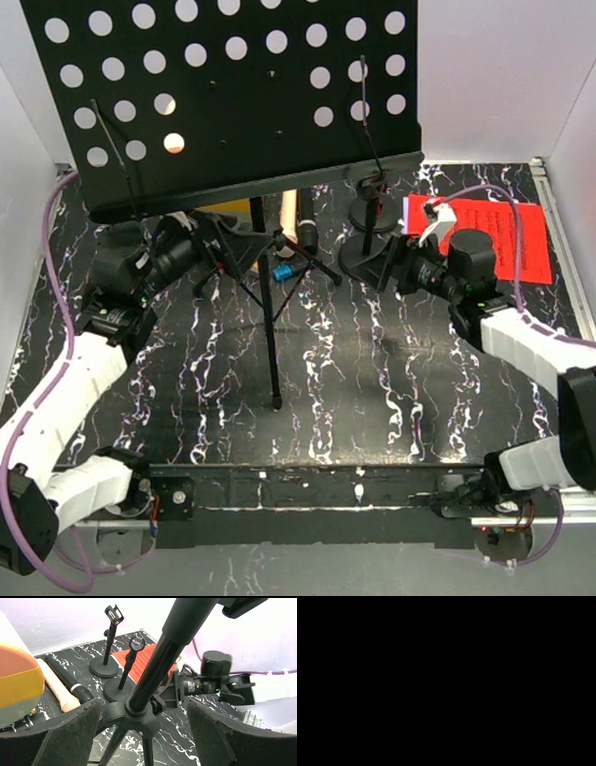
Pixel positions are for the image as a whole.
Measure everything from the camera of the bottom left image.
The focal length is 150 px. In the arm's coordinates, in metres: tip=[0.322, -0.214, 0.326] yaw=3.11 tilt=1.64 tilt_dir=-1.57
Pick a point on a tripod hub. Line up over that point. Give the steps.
Tripod hub: pixel (135, 715)
Where the gripper would land: (138, 709)
Gap right in the image ≈ -0.002 m
Gap up in the image ≈ -0.004 m
Image right, in the arm's axes = (cos(yaw), sin(yaw)) = (cos(3.11), sin(3.11)) = (-1.000, 0.032)
Image up, in the arm's axes = (-sin(yaw), cos(yaw)) = (-0.032, -1.000)
Move = gap right × image right + gap up × image up = -0.002 × (-1.000, 0.032) + (-0.004) × (-0.032, -1.000) = (0.002, 0.004) m
Goal = tip + move = (0.322, -0.214) + (0.002, 0.004) = (0.324, -0.210) m
Length of the move = √(0.002² + 0.004²) = 0.004 m
Lined up before the move (within 0.02 m)? 0.004 < 0.02, so yes
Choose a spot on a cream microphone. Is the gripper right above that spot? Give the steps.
Cream microphone: pixel (57, 689)
Where the gripper would land: (138, 709)
Gap right in the image ≈ -0.162 m
Gap up in the image ≈ 0.197 m
Image right, in the arm's axes = (cos(yaw), sin(yaw)) = (cos(3.11), sin(3.11)) = (-1.000, 0.032)
Image up, in the arm's axes = (-sin(yaw), cos(yaw)) = (-0.032, -1.000)
Move = gap right × image right + gap up × image up = -0.162 × (-1.000, 0.032) + 0.197 × (-0.032, -1.000) = (0.156, -0.202) m
Goal = tip + move = (0.322, -0.214) + (0.156, -0.202) = (0.478, -0.416) m
Length of the move = √(0.156² + (-0.202)²) = 0.255 m
Lined up (within 0.02 m)? 0.255 ≥ 0.02, so no
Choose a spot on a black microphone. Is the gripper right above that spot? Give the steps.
Black microphone: pixel (71, 686)
Where the gripper would land: (138, 709)
Gap right in the image ≈ -0.132 m
Gap up in the image ≈ 0.218 m
Image right, in the arm's axes = (cos(yaw), sin(yaw)) = (cos(3.11), sin(3.11)) = (-1.000, 0.032)
Image up, in the arm's axes = (-sin(yaw), cos(yaw)) = (-0.032, -1.000)
Move = gap right × image right + gap up × image up = -0.132 × (-1.000, 0.032) + 0.218 × (-0.032, -1.000) = (0.125, -0.222) m
Goal = tip + move = (0.322, -0.214) + (0.125, -0.222) = (0.447, -0.436) m
Length of the move = √(0.125² + (-0.222)²) = 0.255 m
Lined up (within 0.02 m)? 0.255 ≥ 0.02, so no
